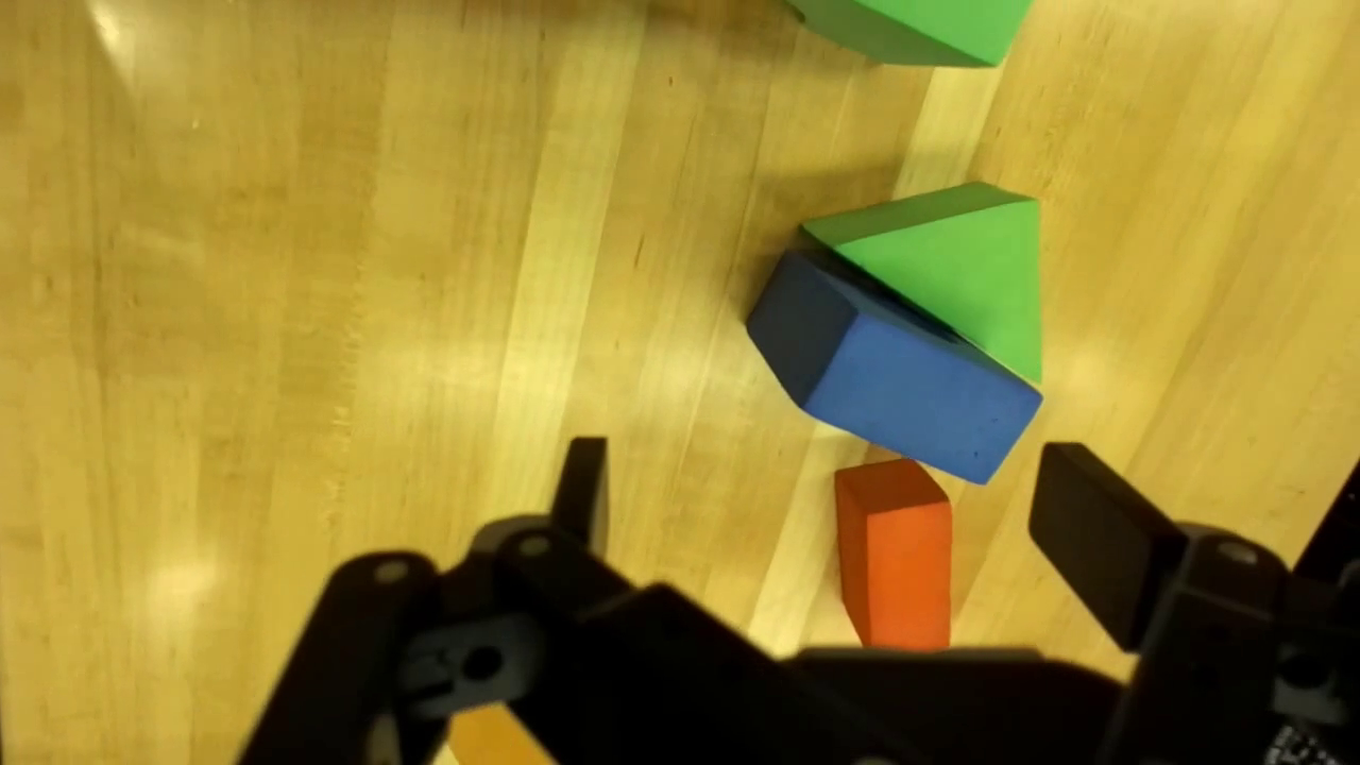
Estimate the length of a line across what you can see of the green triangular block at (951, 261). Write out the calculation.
True size ≈ 5.1 cm
Opposite edges: (921, 307), (1000, 189)
Size in the image = √((1000 − 921)² + (307 − 189)²) = 142 px
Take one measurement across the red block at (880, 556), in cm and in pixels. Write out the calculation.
True size ≈ 4.8 cm
Opposite edges: (838, 558), (951, 553)
Size in the image = √((951 − 838)² + (558 − 553)²) = 113 px
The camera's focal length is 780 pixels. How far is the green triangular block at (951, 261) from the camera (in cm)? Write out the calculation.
Distance from the camera = focal length × true size / size in the image = 780 × 5.1 / 142 = 28.0 cm
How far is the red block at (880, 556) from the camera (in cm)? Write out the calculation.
Distance from the camera = focal length × true size / size in the image = 780 × 4.8 / 113 = 33.1 cm
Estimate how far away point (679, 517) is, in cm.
33.6
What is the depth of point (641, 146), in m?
0.274
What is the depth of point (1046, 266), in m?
0.318
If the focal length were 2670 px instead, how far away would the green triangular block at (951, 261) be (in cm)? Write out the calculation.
Distance from the camera = focal length × true size / size in the image = 2670 × 5.1 / 142 = 95.9 cm
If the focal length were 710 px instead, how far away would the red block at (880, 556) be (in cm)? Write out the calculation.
Distance from the camera = focal length × true size / size in the image = 710 × 4.8 / 113 = 30.2 cm
